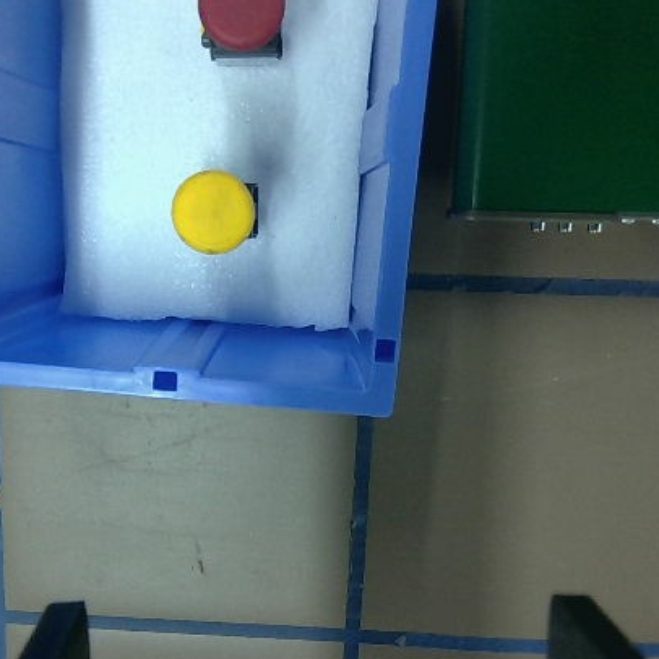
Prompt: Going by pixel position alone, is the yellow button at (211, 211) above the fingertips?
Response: yes

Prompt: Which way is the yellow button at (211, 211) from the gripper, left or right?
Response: left

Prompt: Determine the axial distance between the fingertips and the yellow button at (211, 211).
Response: ~196 mm

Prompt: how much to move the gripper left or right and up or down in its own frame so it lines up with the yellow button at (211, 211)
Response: 33 mm to the left / 98 mm up

